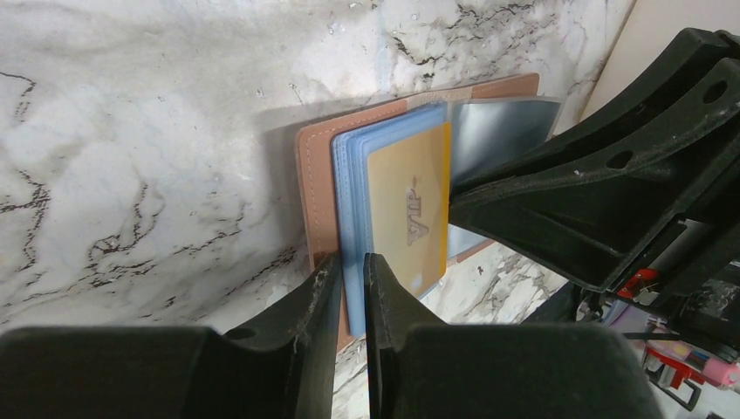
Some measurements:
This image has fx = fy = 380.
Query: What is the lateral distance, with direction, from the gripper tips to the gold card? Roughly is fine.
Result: 23 millimetres right
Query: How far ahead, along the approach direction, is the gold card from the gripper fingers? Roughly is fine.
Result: 36 millimetres
